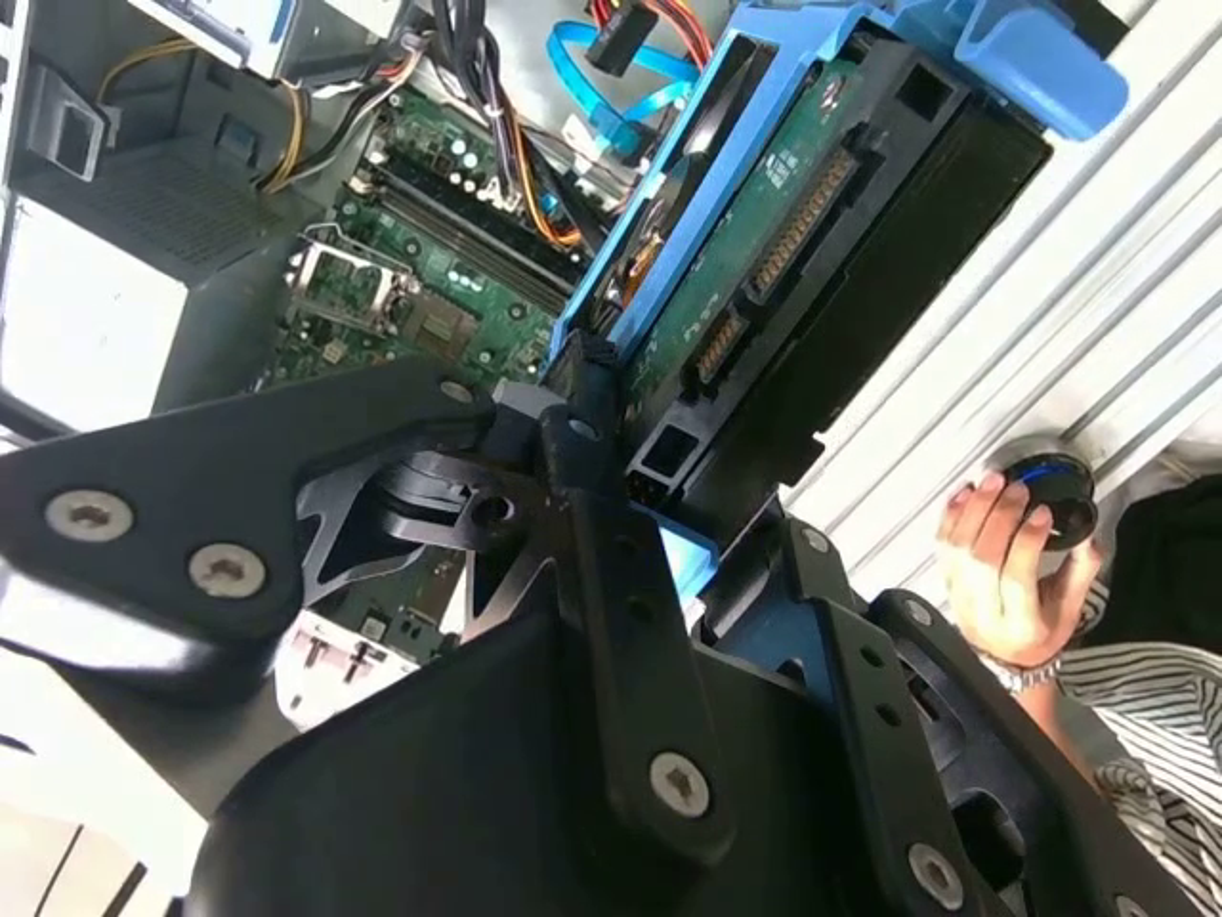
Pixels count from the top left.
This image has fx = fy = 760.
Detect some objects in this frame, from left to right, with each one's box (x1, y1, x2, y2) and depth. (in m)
- green motherboard: [273, 191, 554, 386], 0.479 m
- green motherboard: [382, 90, 525, 225], 0.430 m
- blue flat cable: [546, 21, 699, 157], 0.252 m
- silver bracelet: [978, 651, 1062, 695], 0.553 m

